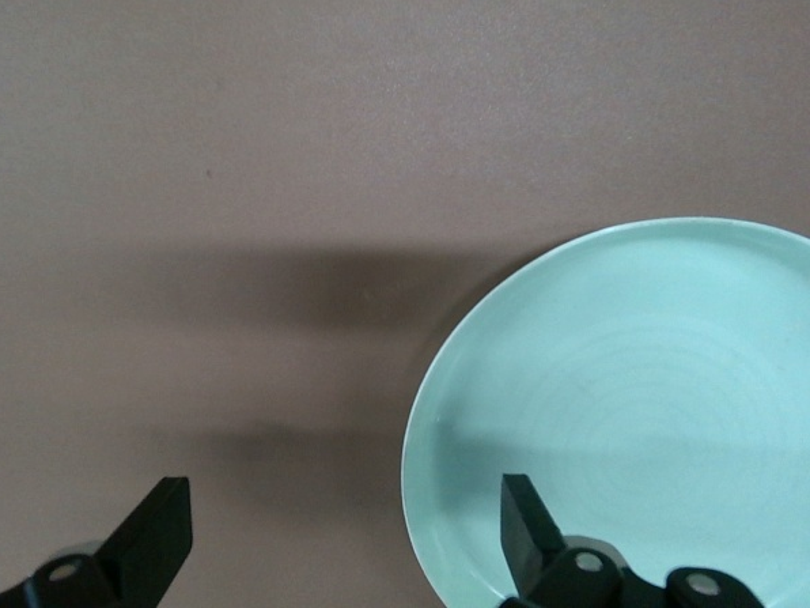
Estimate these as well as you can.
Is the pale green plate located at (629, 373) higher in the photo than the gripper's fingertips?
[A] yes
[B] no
[A]
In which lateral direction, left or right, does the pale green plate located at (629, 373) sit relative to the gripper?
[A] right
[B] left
[A]
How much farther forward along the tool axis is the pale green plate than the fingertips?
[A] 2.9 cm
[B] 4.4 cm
[A]
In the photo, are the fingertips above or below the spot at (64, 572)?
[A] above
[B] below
[A]
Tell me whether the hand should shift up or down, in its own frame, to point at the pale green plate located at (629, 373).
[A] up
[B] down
[A]
